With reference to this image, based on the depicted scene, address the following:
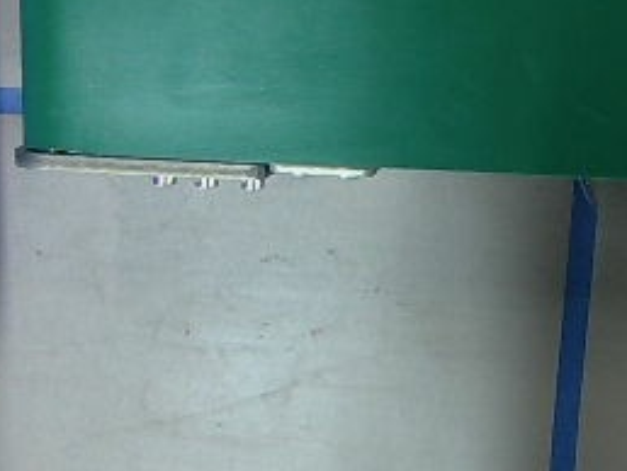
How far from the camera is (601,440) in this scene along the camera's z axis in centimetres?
43.8

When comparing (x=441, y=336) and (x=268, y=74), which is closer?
(x=268, y=74)

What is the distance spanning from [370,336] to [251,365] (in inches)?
1.90

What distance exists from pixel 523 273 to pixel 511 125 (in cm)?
9.5

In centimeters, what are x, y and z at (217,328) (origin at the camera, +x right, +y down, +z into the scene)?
(-3.7, 3.6, 45.3)

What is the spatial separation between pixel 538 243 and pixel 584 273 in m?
0.021

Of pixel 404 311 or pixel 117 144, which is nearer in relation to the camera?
pixel 117 144

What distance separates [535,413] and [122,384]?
0.535 feet

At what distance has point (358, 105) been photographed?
357 millimetres

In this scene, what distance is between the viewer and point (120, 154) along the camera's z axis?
37.2 cm

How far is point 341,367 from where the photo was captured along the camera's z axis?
0.449 m

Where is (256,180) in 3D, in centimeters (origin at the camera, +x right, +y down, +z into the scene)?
(-1.8, -1.8, 37.2)

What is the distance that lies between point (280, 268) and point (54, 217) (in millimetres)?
88

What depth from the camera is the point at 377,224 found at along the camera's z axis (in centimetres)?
43.5

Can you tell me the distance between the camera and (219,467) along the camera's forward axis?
464mm

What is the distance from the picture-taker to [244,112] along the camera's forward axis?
1.191 ft

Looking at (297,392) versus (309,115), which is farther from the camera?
(297,392)

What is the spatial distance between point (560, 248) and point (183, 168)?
0.489 ft

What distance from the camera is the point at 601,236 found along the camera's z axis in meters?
0.423

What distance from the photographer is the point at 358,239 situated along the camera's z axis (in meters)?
0.437

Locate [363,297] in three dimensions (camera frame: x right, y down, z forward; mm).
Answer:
(19, 24, 442)
